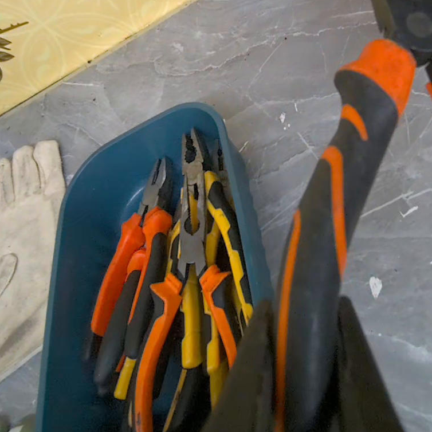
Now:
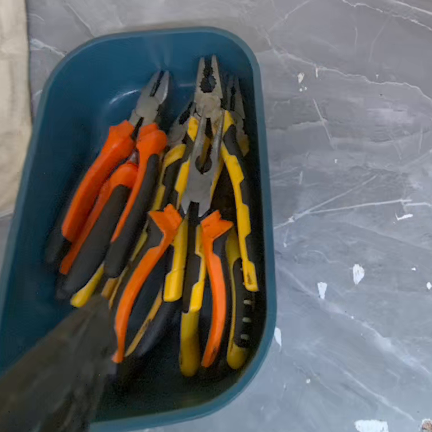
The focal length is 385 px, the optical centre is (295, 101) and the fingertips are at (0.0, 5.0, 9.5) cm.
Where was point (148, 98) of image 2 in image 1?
[150, 186]
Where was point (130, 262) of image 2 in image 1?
[145, 338]
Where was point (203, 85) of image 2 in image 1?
[187, 156]
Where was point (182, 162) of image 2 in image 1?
[180, 231]
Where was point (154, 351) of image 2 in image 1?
[189, 423]
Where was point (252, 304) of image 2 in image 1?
[262, 347]
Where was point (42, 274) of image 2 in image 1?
[81, 373]
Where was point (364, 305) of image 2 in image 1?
[388, 317]
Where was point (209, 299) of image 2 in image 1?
[223, 354]
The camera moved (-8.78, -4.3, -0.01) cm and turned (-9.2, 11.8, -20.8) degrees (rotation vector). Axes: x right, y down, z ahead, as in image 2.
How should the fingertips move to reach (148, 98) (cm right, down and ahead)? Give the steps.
Match in image 1: (150, 186)
Lens distortion: small
Corrected for the turn = (150, 186) rotated by (9.2, -11.8, 20.8) degrees = (42, 52)
Disparity in x = 42 − 148 = -106 px
Pixels from centre = 42 − 295 = -253 px
Depth = (focal length × move right − pixels from centre × move ahead) / disparity = (385 × (-8.78) − (-253) × (-0.01)) / (-106) = (-3380.3 − 2.53) / (-106) = -3382.83 / (-106) = 31.9 cm
Right of the camera = (x − centre x) × depth / focal length = (148 − 295) × 31.9 / 385 = -12.2 cm
Down from the camera = (y − centre y) × depth / focal length = (98 − 101) × 31.9 / 385 = -0.2 cm
Offset = (right, down, depth) − fingertips = (-12.2, -0.2, 31.9) − (0.0, 5.0, 9.5) = (-12.2, -5.2, 22.4) cm
Between the fingers? no
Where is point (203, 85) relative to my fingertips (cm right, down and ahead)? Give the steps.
Match in image 1: (187, 156)
Lens distortion: small
Corrected for the turn = (187, 156) rotated by (9.2, -11.8, 20.8) degrees = (94, 36)
Disparity in x = 94 − 203 = -109 px
Pixels from centre = 94 − 295 = -201 px
Depth = (focal length × move right − pixels from centre × move ahead) / disparity = (385 × (-8.78) − (-201) × (-0.01)) / (-109) = (-3380.3 − 2.01) / (-109) = -3382.31 / (-109) = 31.0 cm
Right of the camera = (x − centre x) × depth / focal length = (203 − 295) × 31.0 / 385 = -7.4 cm
Down from the camera = (y − centre y) × depth / focal length = (85 − 101) × 31.0 / 385 = -1.3 cm
Offset = (right, down, depth) − fingertips = (-7.4, -1.3, 31.0) − (0.0, 5.0, 9.5) = (-7.4, -6.3, 21.5) cm
Between the fingers? no
